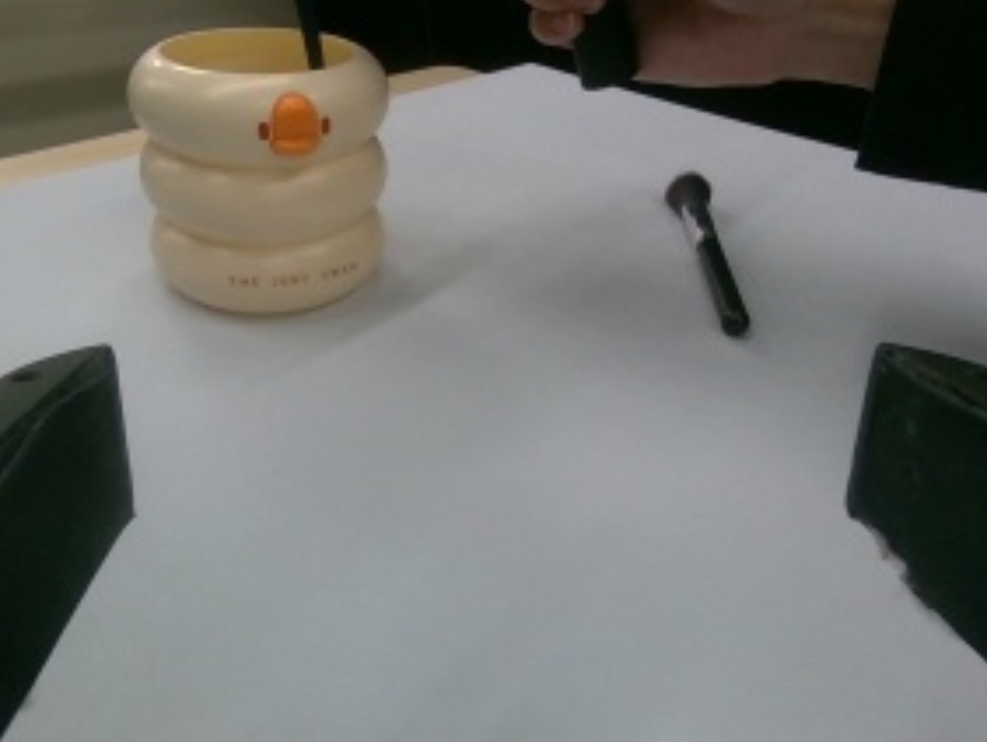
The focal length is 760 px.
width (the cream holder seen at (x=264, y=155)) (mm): 96
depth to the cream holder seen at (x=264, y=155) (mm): 272
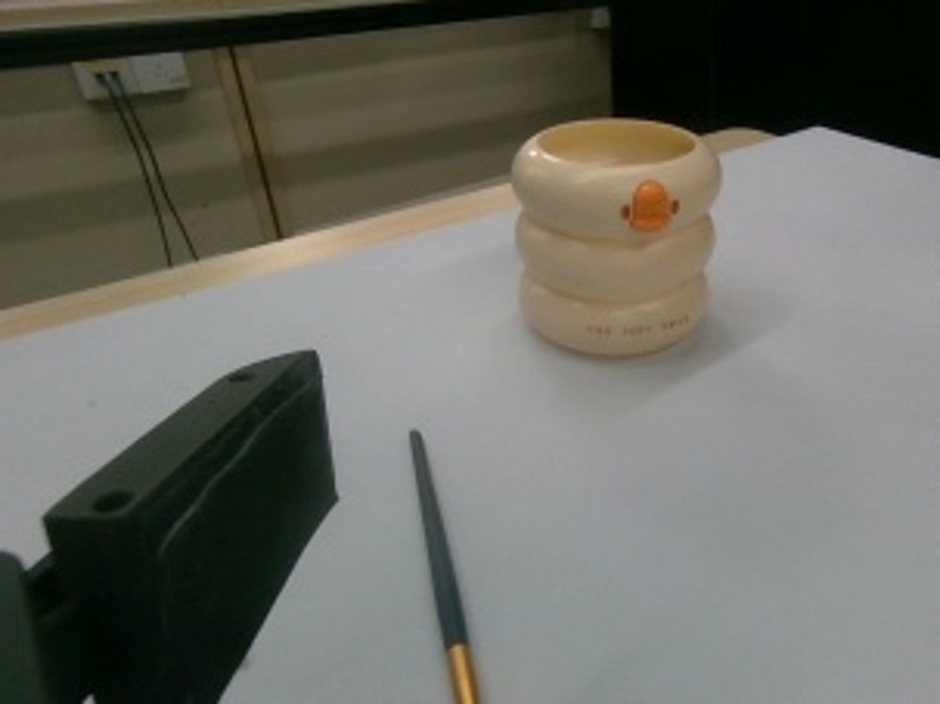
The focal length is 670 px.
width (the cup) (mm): 98
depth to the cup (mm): 292
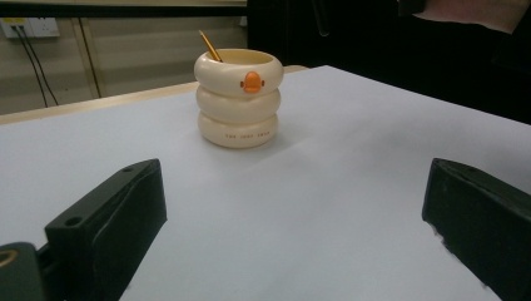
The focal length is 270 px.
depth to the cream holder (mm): 283
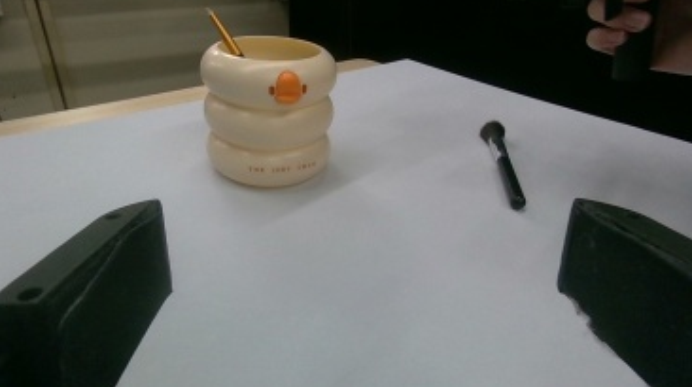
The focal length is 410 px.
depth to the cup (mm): 272
